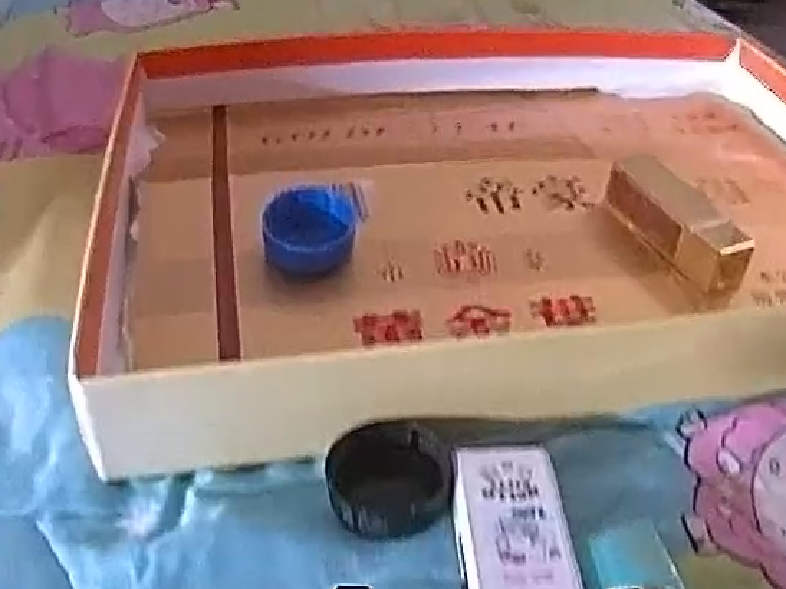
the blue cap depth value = 0.28 m.
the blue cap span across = 0.03 m.
